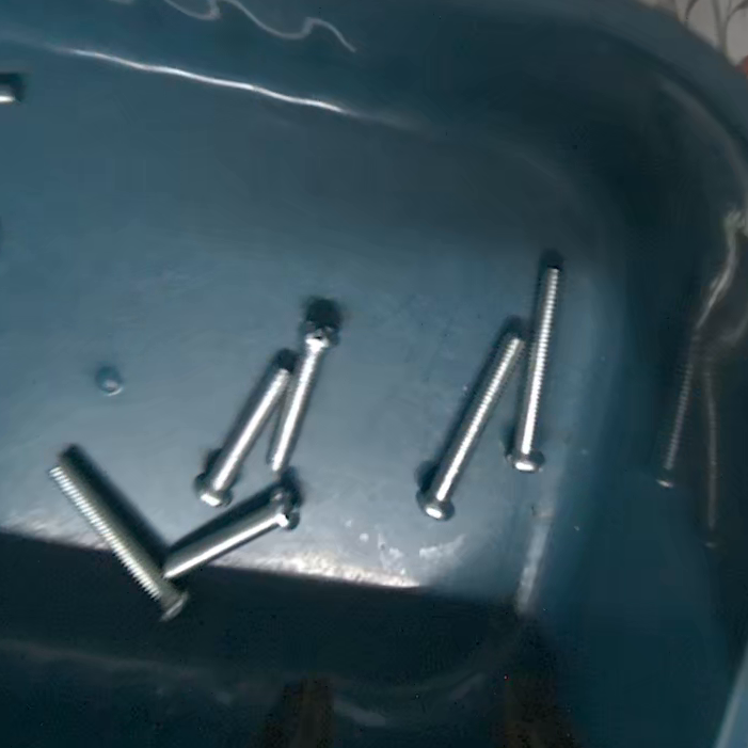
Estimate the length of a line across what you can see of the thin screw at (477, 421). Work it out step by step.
Actual span ≈ 4.4 cm
Opposite edges: (430, 516), (520, 336)
Span in pixels = √((520 - 430)² + (516 - 336)²) = 201 px
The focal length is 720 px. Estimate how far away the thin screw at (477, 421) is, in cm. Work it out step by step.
Distance = focal length × actual span / span in pixels = 720 × 4.4 / 201 = 15.8 cm
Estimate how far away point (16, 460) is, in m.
0.166
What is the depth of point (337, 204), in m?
0.158
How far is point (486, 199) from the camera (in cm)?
15.9
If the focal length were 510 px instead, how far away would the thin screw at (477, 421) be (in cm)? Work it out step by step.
Distance = focal length × actual span / span in pixels = 510 × 4.4 / 201 = 11.2 cm
